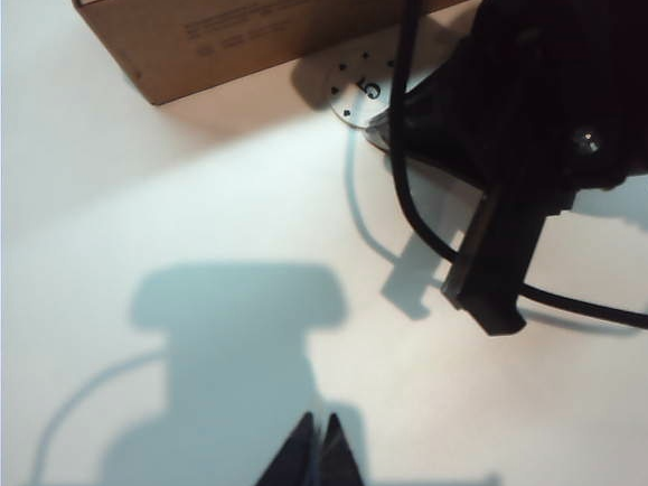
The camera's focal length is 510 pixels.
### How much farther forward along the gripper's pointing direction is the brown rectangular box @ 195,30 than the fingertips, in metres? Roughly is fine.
0.15 m

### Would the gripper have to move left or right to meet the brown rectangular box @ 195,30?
left

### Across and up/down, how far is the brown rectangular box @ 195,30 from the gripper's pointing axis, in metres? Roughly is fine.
left by 0.06 m, up by 0.05 m

